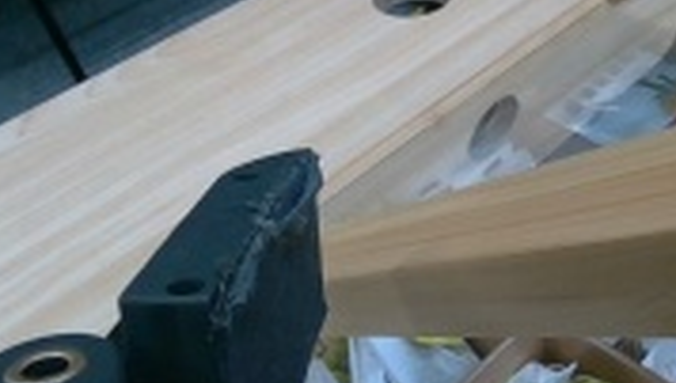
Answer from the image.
- pixel (9, 157) camera range (millimeters): 459
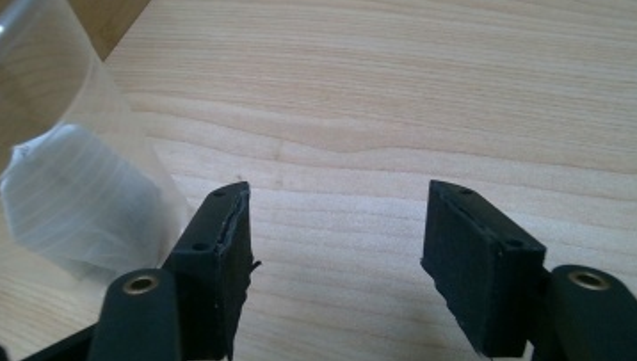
- pixel (269, 52) camera range (millimeters): 194
